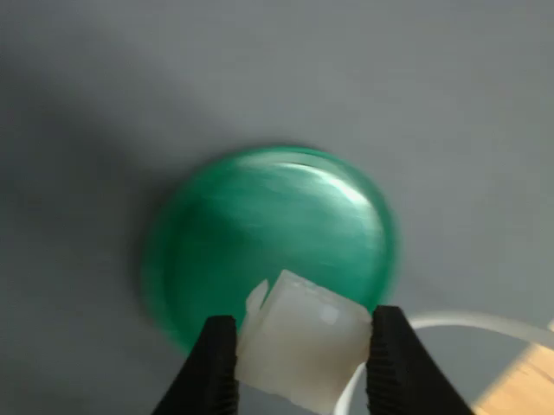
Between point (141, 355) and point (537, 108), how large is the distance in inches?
6.77

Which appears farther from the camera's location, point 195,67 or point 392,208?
point 392,208

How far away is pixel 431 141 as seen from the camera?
190 millimetres

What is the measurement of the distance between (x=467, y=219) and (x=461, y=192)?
11 mm

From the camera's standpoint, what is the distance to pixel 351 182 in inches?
7.39

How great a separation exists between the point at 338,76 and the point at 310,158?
0.029 m

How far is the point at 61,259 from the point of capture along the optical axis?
182 mm

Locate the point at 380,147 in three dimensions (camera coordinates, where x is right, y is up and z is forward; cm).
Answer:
(3.7, 2.1, 18.8)

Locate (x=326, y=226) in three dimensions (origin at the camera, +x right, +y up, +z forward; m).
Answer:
(0.018, -0.007, 0.191)

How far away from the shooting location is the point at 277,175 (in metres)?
0.182

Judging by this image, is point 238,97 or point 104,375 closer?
point 238,97

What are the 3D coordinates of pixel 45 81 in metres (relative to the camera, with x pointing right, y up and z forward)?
(-0.072, 0.039, 0.164)

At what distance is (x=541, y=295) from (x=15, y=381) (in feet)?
0.677

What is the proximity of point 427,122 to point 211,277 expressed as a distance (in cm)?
9.5

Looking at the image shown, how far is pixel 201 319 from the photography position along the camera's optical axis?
0.194 metres

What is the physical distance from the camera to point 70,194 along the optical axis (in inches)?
6.92

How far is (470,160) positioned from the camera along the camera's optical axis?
19.5 cm

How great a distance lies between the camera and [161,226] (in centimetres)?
18.1

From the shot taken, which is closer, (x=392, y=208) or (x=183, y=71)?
(x=183, y=71)

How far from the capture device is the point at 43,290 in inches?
7.25

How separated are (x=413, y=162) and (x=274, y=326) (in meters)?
0.098
